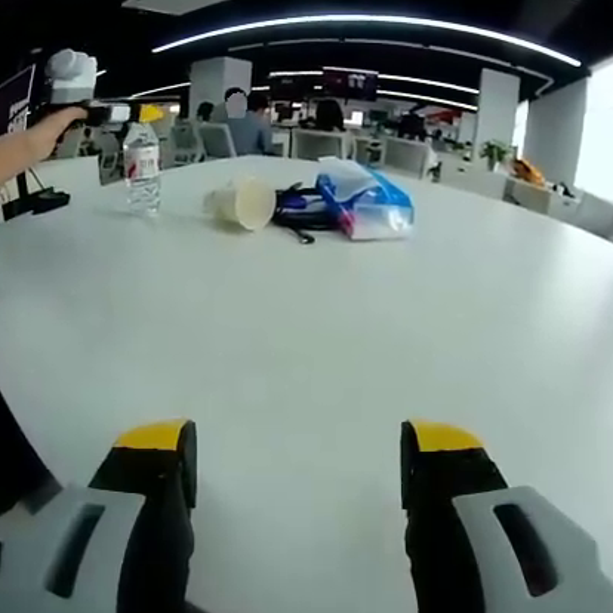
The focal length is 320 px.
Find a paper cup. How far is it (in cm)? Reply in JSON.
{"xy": [245, 205], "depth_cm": 40.1}
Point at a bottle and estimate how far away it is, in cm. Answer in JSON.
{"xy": [139, 147], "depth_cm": 42.9}
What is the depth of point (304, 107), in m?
3.661
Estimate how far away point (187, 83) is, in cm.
509.8
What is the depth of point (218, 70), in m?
4.927
